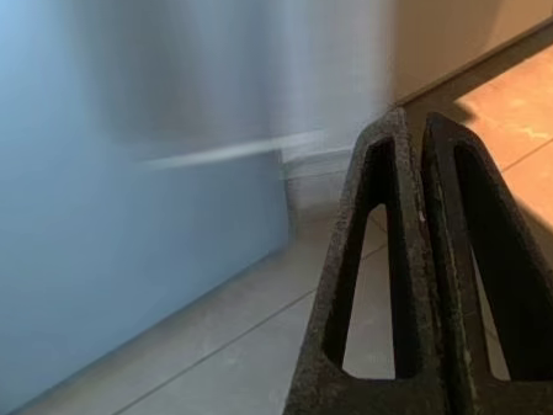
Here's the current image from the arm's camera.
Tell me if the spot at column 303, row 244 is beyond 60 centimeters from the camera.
yes
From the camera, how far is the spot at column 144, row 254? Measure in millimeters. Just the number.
1012
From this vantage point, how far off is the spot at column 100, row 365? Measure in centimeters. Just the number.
111.9
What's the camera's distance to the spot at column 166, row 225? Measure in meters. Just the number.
1.003
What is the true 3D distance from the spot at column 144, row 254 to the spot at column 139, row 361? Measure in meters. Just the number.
0.186
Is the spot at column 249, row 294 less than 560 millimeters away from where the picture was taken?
no
